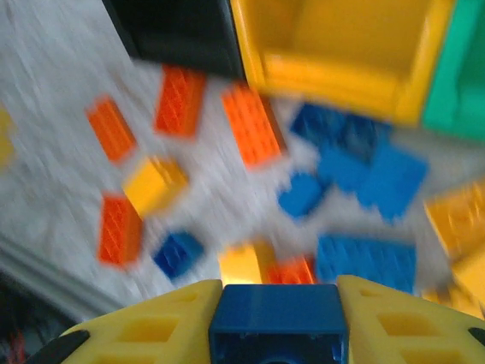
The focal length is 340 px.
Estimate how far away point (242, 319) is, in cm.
7.3
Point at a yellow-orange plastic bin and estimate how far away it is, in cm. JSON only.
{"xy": [348, 33], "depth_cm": 24.8}
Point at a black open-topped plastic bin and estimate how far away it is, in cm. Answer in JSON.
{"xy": [168, 8], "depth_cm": 29.4}
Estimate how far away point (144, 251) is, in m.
0.313
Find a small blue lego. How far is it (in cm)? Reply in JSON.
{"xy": [180, 252], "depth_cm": 27.6}
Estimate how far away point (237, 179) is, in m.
0.281
